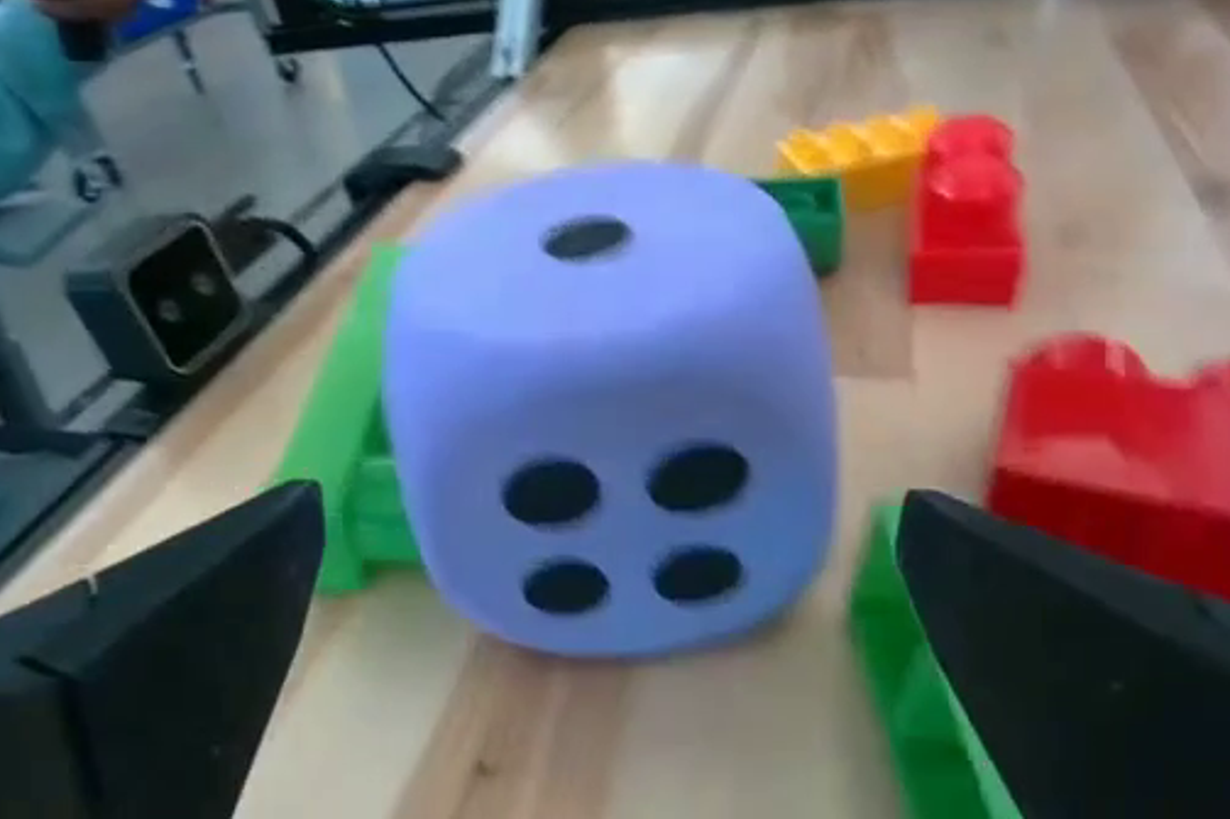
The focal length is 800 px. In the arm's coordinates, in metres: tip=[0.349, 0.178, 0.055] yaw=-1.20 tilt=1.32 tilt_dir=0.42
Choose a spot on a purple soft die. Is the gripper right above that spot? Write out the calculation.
Purple soft die: pixel (597, 404)
Where the gripper would land: (664, 774)
Gap right in the picture ≈ -0.001 m
Gap up in the picture ≈ 0.024 m
Picture right, in the arm's axes = (cos(yaw), sin(yaw)) = (cos(-1.20), sin(-1.20)) = (0.362, -0.932)
Picture up, in the arm's axes = (-sin(yaw), cos(yaw)) = (0.932, 0.362)
Move = gap right × picture right + gap up × picture up = -0.001 × (0.362, -0.932) + 0.024 × (0.932, 0.362) = (0.022, 0.010) m
New position = tip + move = (0.349, 0.178) + (0.022, 0.010) = (0.371, 0.188) m
Distance to move = √(0.022² + 0.010²) = 0.024 m
Lined up (within 0.02 m)? 0.024 ≥ 0.02, so no
